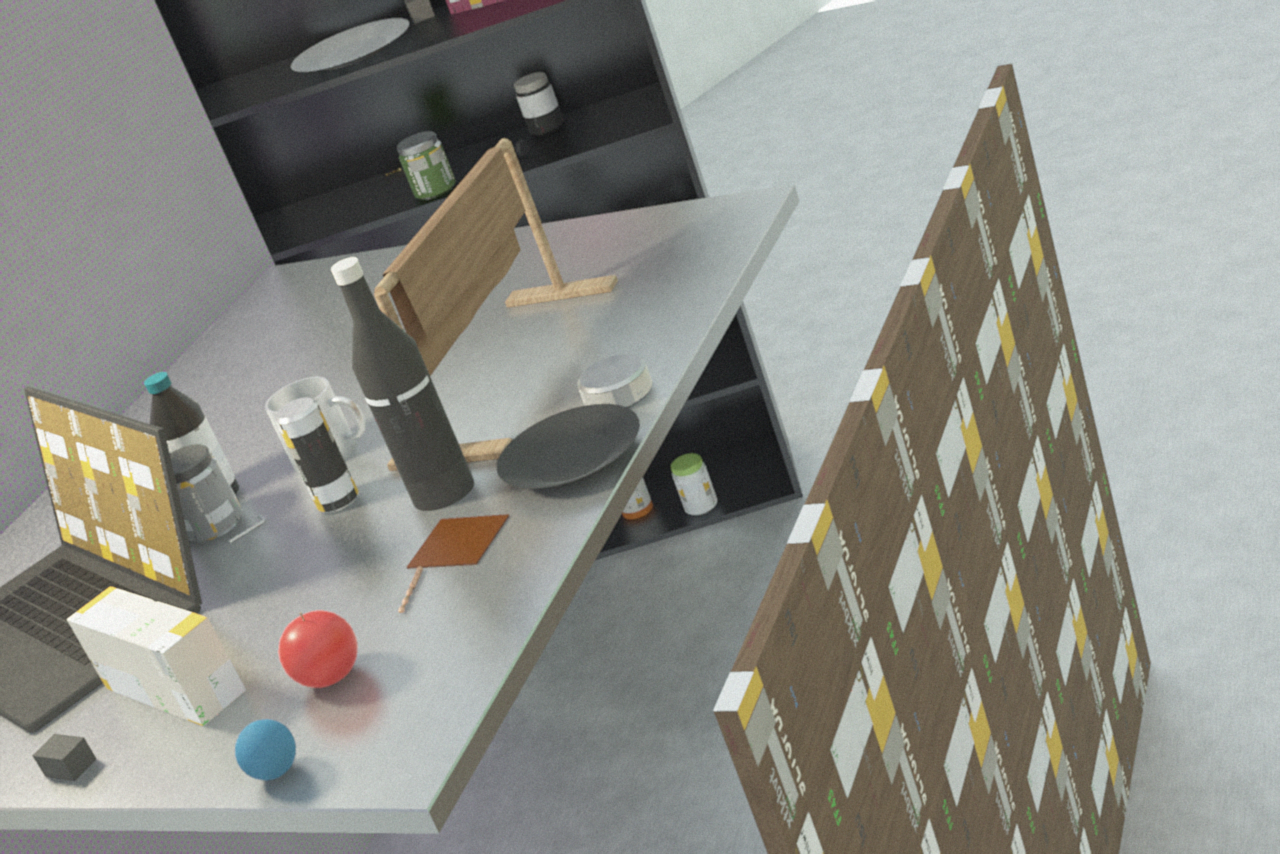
Please report the distance between the lens and the jar at (204, 493).
7.1 ft
How much distance lies between the jar at (204, 493) and point (116, 503), point to point?
0.3 ft
Find the depth of the bottle at (403, 399).
6.6 ft
Give the depth of the laptop at (97, 551) relative to the camera.
7.2 ft
